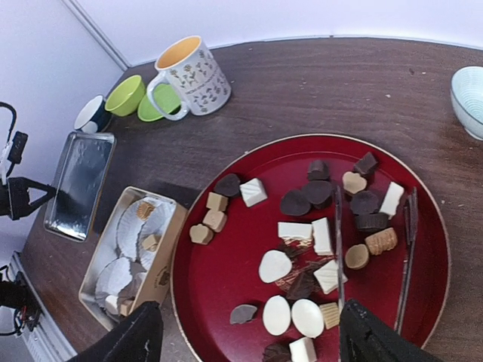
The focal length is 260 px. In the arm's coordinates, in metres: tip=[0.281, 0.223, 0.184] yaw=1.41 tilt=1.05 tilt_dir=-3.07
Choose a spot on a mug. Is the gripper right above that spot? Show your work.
Mug: pixel (186, 67)
Going straight down, the gripper lands at: (311, 320)
Offset right in the image ≈ -0.114 m
Offset up in the image ≈ 0.326 m
Image right, in the arm's axes = (cos(yaw), sin(yaw)) = (cos(1.41), sin(1.41)) = (0.160, 0.987)
Image up, in the arm's axes = (-sin(yaw), cos(yaw)) = (-0.987, 0.160)
Move = offset right · image right + offset up · image up = -0.114 · (0.160, 0.987) + 0.326 · (-0.987, 0.160) = (-0.340, -0.060) m
Goal = tip + move = (0.281, 0.223) + (-0.340, -0.060) = (-0.059, 0.163) m
Length of the move = √((-0.340)² + (-0.060)²) = 0.345 m
Lined up (within 0.02 m)? 0.345 ≥ 0.02, so no
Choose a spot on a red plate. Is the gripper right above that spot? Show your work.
Red plate: pixel (215, 279)
Going straight down, the gripper lands at: (311, 320)
Offset right in the image ≈ -0.110 m
Offset up in the image ≈ 0.054 m
Image right, in the arm's axes = (cos(yaw), sin(yaw)) = (cos(1.41), sin(1.41)) = (0.160, 0.987)
Image up, in the arm's axes = (-sin(yaw), cos(yaw)) = (-0.987, 0.160)
Move = offset right · image right + offset up · image up = -0.110 · (0.160, 0.987) + 0.054 · (-0.987, 0.160) = (-0.071, -0.100) m
Goal = tip + move = (0.281, 0.223) + (-0.071, -0.100) = (0.210, 0.123) m
Length of the move = √((-0.071)² + (-0.100)²) = 0.123 m
Lined up (within 0.02 m)? 0.123 ≥ 0.02, so no
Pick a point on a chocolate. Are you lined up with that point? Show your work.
Chocolate: pixel (294, 204)
Going straight down, the gripper lands at: (311, 320)
Offset right in the image ≈ -0.005 m
Offset up in the image ≈ 0.123 m
Image right, in the arm's axes = (cos(yaw), sin(yaw)) = (cos(1.41), sin(1.41)) = (0.160, 0.987)
Image up, in the arm's axes = (-sin(yaw), cos(yaw)) = (-0.987, 0.160)
Move = offset right · image right + offset up · image up = -0.005 · (0.160, 0.987) + 0.123 · (-0.987, 0.160) = (-0.122, 0.015) m
Goal = tip + move = (0.281, 0.223) + (-0.122, 0.015) = (0.159, 0.238) m
Length of the move = √((-0.122)² + 0.015²) = 0.123 m
Lined up (within 0.02 m)? 0.123 ≥ 0.02, so no
